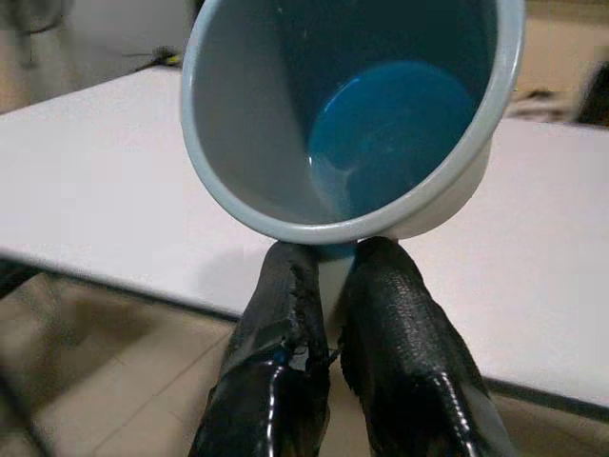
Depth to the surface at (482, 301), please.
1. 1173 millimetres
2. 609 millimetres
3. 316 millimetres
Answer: 3
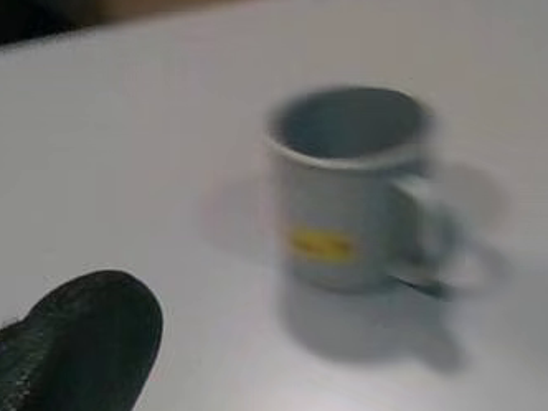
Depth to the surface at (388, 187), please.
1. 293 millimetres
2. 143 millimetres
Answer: 1
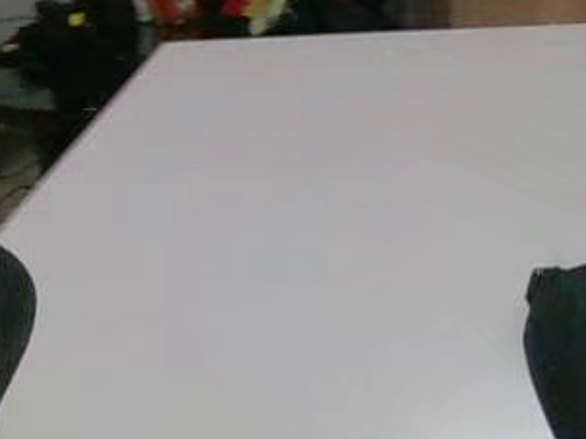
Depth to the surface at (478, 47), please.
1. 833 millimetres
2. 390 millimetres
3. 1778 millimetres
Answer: 1
